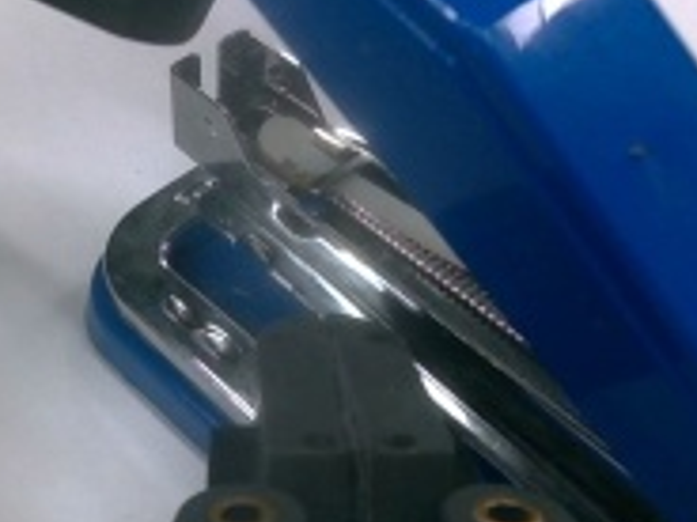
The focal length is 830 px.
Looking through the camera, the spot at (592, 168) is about 70mm away.
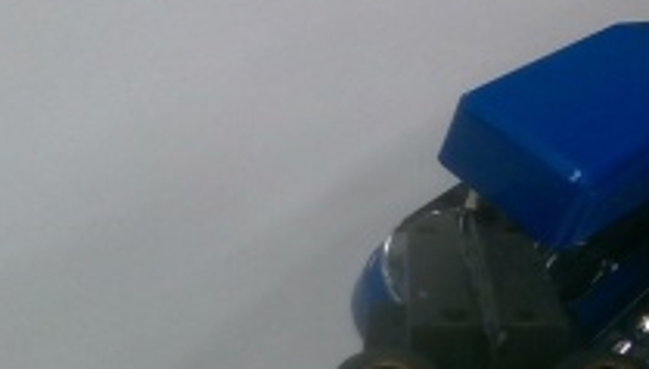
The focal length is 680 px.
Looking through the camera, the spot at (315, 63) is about 199mm away.
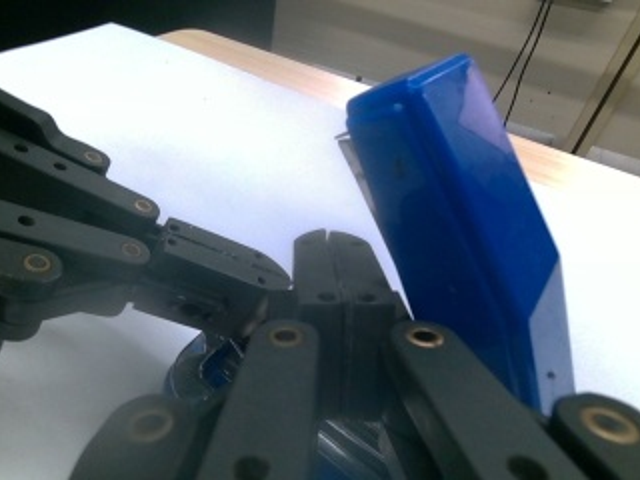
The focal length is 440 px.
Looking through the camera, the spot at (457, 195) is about 75mm away.
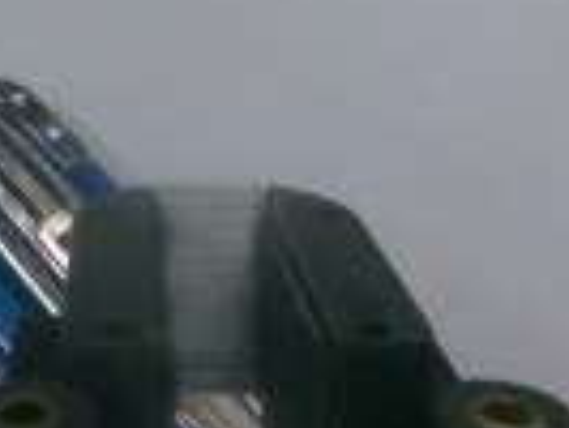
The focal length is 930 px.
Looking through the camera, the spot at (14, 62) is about 289mm away.
